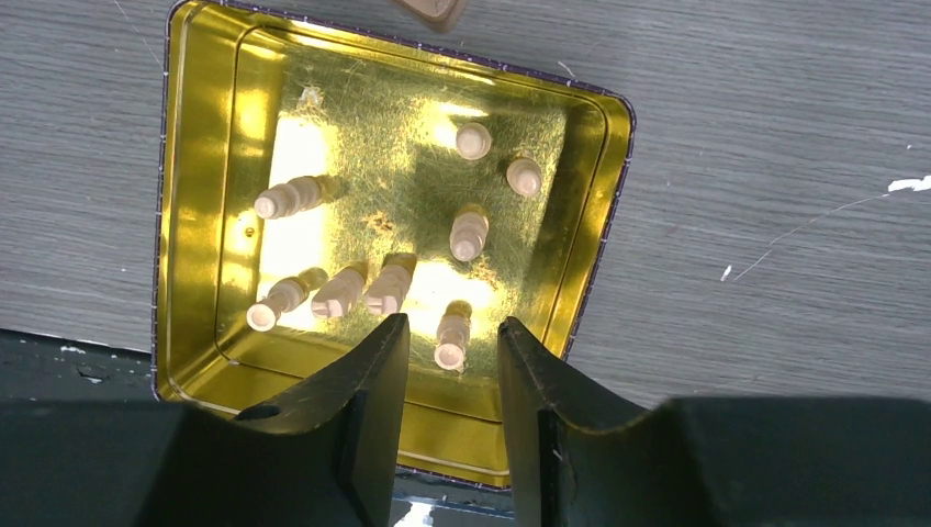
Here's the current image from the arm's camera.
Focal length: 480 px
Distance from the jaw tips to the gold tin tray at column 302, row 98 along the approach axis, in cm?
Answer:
11.7 centimetres.
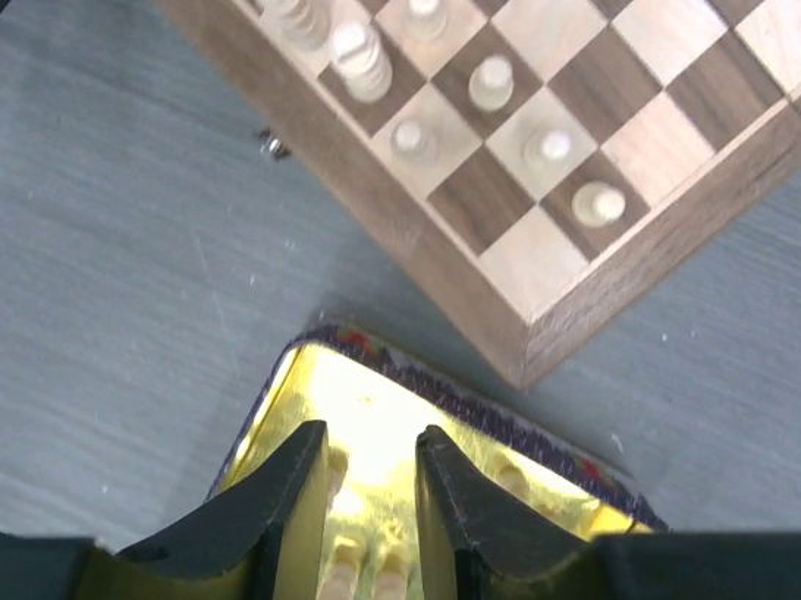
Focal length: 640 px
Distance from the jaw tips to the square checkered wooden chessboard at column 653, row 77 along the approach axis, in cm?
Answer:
14.3 centimetres.
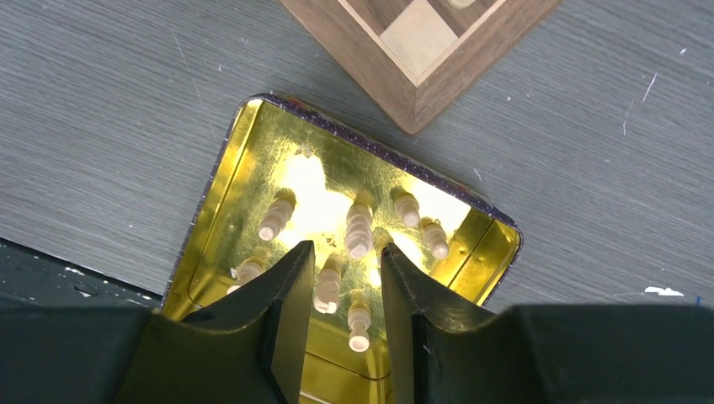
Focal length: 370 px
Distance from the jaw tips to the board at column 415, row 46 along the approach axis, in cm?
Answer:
11.0 centimetres.
